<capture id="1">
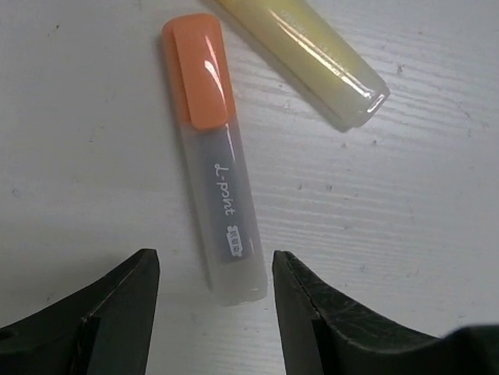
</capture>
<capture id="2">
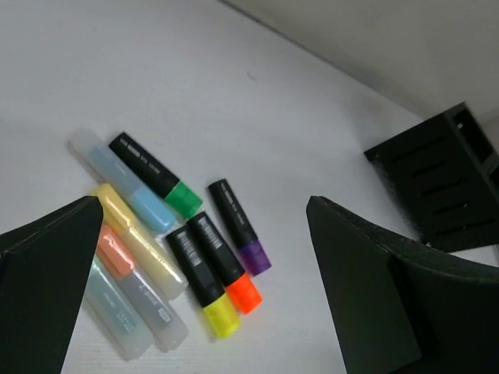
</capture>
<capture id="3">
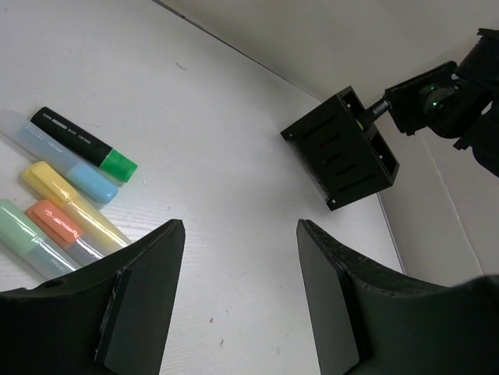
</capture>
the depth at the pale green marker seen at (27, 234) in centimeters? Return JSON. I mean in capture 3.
{"estimate_cm": 24.3}

